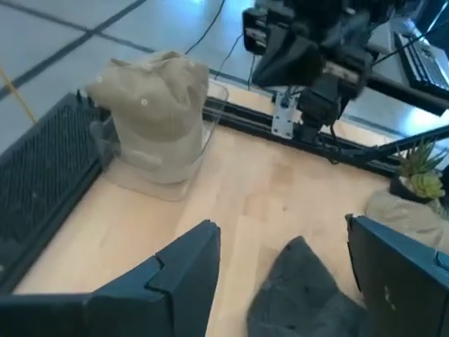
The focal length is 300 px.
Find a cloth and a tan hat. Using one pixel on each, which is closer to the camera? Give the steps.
Cloth: pixel (402, 214), depth ≈ 60.5 cm
Tan hat: pixel (151, 89), depth ≈ 42.6 cm
Comparison: 42.6 < 60.5
Closer: tan hat
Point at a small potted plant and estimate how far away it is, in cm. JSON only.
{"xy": [416, 185], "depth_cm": 65.0}
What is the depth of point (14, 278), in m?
0.372
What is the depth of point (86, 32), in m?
2.430
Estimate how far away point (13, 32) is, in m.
2.171
